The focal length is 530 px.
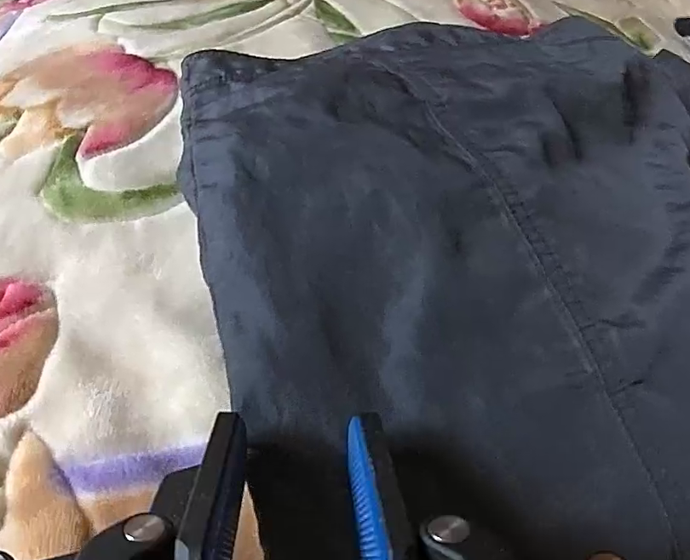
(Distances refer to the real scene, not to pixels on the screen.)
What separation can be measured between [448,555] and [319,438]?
0.07 meters

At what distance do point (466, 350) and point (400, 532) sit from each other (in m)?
0.08

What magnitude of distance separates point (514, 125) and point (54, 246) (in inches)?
8.45

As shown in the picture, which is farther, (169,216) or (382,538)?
(169,216)

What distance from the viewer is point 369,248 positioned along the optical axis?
0.17 m

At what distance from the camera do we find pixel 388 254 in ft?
0.57

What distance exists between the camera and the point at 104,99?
0.943ft

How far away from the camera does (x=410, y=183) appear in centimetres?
19.5

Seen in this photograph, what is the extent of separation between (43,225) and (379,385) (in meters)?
0.17

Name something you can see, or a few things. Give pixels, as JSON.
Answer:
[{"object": "dark navy garment", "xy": [526, 260]}]

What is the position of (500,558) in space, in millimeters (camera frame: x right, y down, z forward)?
(25, 42, 70)

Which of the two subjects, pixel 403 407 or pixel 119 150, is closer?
pixel 403 407

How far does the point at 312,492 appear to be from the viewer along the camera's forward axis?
0.12 meters

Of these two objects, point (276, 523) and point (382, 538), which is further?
point (276, 523)

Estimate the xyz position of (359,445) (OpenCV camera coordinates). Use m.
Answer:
(0.003, 0.034, 0.106)

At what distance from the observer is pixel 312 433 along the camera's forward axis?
0.441ft

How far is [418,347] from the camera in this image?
15.4 centimetres

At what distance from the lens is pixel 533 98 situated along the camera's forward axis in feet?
0.79
